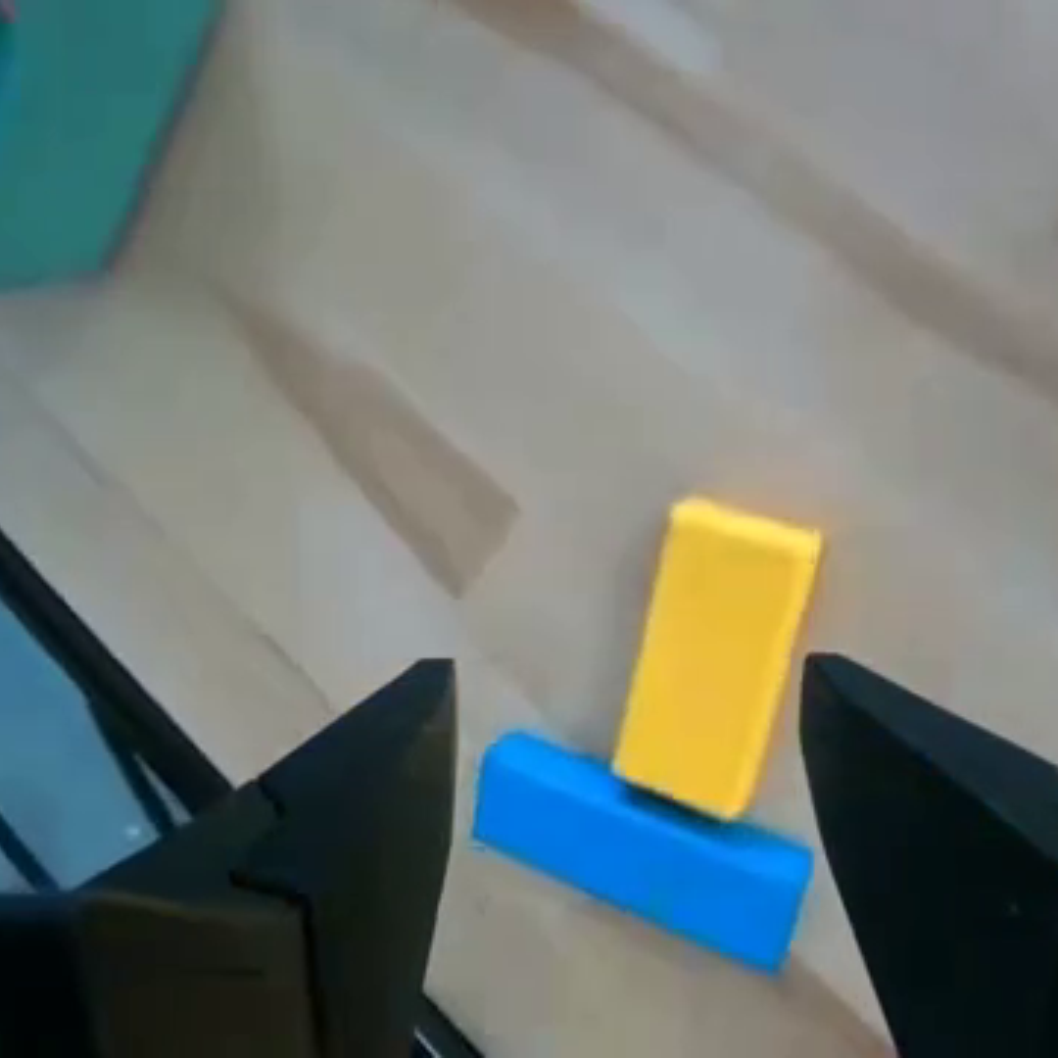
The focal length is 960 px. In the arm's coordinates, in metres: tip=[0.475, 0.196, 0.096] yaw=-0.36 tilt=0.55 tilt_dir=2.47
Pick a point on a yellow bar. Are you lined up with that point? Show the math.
Yellow bar: pixel (718, 653)
Where the gripper would land: (845, 542)
Error right in the image ≈ -0.020 m
Error up in the image ≈ -0.023 m
Image right, in the arm's axes = (cos(yaw), sin(yaw)) = (cos(-0.36), sin(-0.36)) = (0.936, -0.352)
Image up, in the arm's axes = (-sin(yaw), cos(yaw)) = (0.352, 0.936)
Move = error right × image right + error up × image up = -0.020 × (0.936, -0.352) + (-0.023) × (0.352, 0.936) = (-0.027, -0.014) m
Target = tip + move = (0.475, 0.196) + (-0.027, -0.014) = (0.448, 0.182) m
Distance to move = √((-0.027)² + (-0.014)²) = 0.030 m
Lined up (within 0.02 m)? 0.030 ≥ 0.02, so no
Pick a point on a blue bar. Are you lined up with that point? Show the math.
Blue bar: pixel (642, 847)
Where the gripper would land: (845, 542)
Error right in the image ≈ -0.035 m
Error up in the image ≈ -0.069 m
Image right, in the arm's axes = (cos(yaw), sin(yaw)) = (cos(-0.36), sin(-0.36)) = (0.936, -0.352)
Image up, in the arm's axes = (-sin(yaw), cos(yaw)) = (0.352, 0.936)
Move = error right × image right + error up × image up = -0.035 × (0.936, -0.352) + (-0.069) × (0.352, 0.936) = (-0.057, -0.052) m
Target = tip + move = (0.475, 0.196) + (-0.057, -0.052) = (0.418, 0.144) m
Distance to move = √((-0.057)² + (-0.052)²) = 0.077 m
Lined up (within 0.02 m)? 0.077 ≥ 0.02, so no
